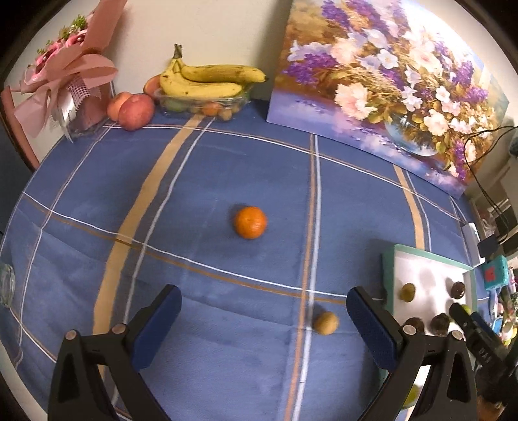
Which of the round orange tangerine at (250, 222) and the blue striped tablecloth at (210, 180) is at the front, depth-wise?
the round orange tangerine
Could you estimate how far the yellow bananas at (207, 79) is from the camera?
289 millimetres
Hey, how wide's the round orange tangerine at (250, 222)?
38 millimetres
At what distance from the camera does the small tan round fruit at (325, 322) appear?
178 millimetres
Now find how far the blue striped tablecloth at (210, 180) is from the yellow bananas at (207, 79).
222 millimetres
